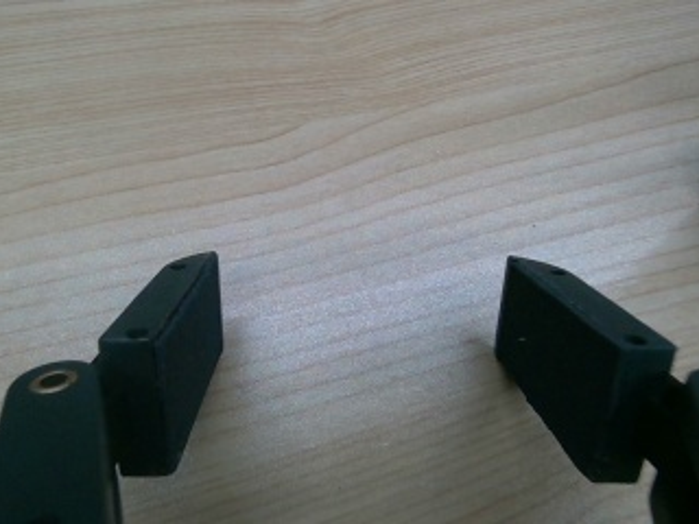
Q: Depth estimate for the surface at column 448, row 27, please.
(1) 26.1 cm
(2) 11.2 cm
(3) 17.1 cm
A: 3
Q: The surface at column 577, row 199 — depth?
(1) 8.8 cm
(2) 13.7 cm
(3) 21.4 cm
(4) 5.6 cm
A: 2
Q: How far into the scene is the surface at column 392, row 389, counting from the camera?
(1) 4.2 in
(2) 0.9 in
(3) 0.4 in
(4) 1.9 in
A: 1
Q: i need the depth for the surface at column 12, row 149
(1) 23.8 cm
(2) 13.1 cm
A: 2
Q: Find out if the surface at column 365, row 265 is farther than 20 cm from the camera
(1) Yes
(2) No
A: 2
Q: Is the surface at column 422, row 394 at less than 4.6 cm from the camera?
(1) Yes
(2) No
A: 2
